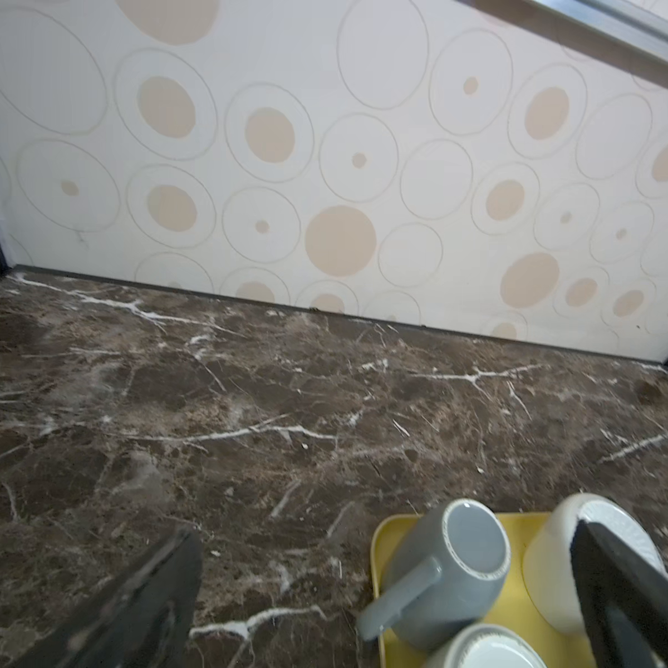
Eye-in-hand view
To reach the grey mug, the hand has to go right.
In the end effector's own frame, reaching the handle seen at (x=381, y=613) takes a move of 0.1 centimeters left, 18.7 centimeters down and 8.7 centimeters forward.
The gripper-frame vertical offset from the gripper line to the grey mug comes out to 15.5 centimeters down.
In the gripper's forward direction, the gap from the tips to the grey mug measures 9.7 centimeters.
